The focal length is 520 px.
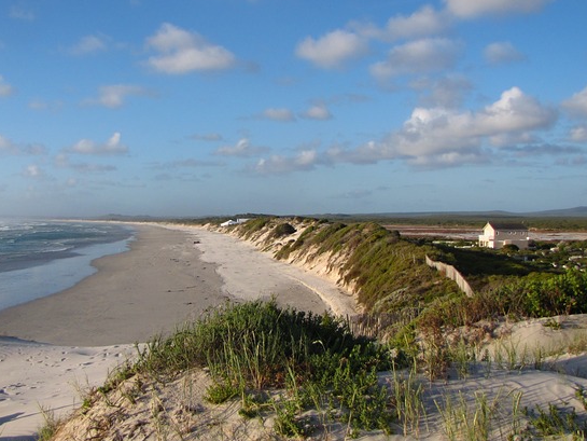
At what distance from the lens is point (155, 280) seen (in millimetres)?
29979

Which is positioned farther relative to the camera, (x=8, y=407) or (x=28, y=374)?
(x=28, y=374)

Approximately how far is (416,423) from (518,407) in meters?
0.91

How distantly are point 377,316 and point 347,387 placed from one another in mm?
7365

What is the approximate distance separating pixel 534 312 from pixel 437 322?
160cm

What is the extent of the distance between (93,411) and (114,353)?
32.7 feet

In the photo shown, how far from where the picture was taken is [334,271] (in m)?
29.2

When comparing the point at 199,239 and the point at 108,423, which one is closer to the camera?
the point at 108,423

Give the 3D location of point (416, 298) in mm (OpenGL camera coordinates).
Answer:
(3606, -2322, -15927)

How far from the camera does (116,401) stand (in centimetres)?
544

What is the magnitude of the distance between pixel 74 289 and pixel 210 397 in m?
24.1

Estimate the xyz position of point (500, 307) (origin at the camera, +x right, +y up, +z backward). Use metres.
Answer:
(3.53, -1.51, -9.36)

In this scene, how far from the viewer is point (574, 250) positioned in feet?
107

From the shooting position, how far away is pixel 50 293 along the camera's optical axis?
25313mm

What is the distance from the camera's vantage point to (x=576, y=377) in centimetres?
575

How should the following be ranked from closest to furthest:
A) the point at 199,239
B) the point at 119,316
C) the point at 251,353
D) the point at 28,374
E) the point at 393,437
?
the point at 393,437
the point at 251,353
the point at 28,374
the point at 119,316
the point at 199,239

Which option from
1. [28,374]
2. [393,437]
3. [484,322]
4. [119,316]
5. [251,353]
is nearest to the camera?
[393,437]

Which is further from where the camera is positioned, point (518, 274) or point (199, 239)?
point (199, 239)

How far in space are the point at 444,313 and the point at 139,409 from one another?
5957 mm

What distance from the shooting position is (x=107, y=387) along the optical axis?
19.1 ft

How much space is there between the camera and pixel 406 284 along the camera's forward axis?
18417mm

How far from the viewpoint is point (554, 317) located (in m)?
8.74

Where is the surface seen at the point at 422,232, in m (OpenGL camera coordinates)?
(16.20, -1.59, -68.25)
